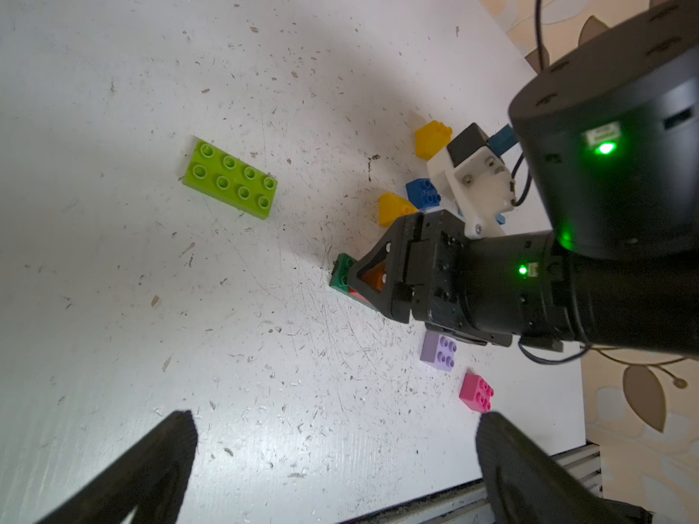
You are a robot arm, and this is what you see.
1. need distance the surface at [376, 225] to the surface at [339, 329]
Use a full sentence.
The distance separating the surface at [376, 225] and the surface at [339, 329] is roughly 11.0 centimetres.
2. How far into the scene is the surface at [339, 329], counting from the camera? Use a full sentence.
The distance between the lens and the surface at [339, 329] is 26.8 centimetres.
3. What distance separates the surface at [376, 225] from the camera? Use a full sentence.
The estimated depth of the surface at [376, 225] from the camera is 31.2 centimetres.
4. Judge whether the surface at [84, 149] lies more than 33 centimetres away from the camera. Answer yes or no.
no
